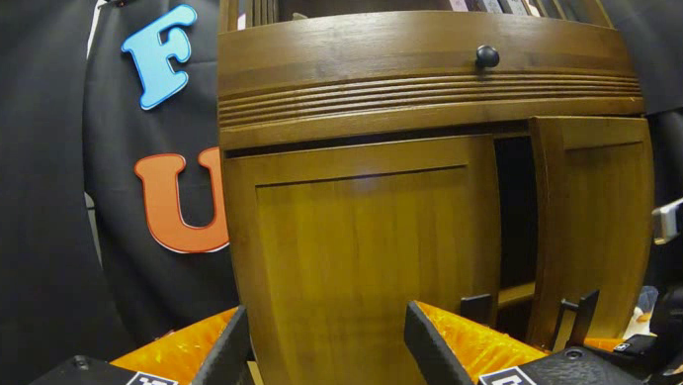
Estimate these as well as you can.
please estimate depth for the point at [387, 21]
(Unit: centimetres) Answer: Estimated at 28 cm.
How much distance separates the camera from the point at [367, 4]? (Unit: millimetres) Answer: Close to 649 mm.
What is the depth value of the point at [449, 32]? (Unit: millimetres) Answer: Somewhere near 276 mm.
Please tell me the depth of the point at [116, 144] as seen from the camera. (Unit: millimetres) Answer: It's 644 mm away.
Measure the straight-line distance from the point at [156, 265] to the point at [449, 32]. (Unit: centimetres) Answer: My estimate is 82 cm.
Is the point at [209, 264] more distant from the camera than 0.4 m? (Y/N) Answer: Y
